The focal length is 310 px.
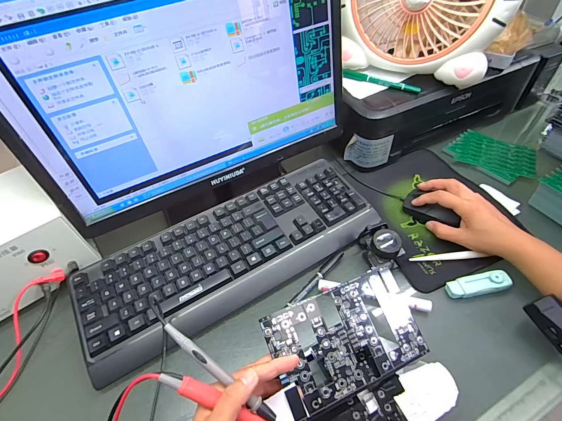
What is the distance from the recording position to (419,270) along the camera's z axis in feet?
1.432

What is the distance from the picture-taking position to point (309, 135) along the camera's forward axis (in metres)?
0.520

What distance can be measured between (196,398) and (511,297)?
0.391 meters

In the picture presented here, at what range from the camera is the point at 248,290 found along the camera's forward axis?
423 millimetres

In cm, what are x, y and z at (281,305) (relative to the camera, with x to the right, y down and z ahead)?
(0.1, 12.8, 41.8)

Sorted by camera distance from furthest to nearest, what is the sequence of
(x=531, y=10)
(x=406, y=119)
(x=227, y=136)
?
(x=531, y=10)
(x=406, y=119)
(x=227, y=136)

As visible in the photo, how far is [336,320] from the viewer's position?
33.7 centimetres

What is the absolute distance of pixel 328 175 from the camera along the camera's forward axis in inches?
20.62

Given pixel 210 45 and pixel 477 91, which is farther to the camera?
pixel 477 91

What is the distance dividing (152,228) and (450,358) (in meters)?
0.544

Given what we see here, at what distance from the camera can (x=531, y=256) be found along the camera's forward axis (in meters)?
0.386

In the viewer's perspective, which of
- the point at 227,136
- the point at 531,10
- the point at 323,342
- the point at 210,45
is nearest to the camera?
the point at 323,342

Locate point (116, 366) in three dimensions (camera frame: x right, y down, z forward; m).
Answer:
(-0.195, 0.185, 0.369)

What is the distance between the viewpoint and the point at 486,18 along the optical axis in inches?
17.16

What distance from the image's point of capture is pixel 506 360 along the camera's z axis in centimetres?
35.8

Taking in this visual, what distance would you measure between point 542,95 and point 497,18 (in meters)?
0.368

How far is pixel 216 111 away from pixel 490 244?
1.342 ft

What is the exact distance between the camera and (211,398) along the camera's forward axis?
0.267 meters

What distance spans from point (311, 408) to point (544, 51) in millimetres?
766

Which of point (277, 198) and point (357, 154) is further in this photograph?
point (357, 154)

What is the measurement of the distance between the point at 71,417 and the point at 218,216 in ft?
0.960

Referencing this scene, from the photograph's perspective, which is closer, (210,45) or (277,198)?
(210,45)

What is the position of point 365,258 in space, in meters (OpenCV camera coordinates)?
(0.124, 0.070, 0.458)
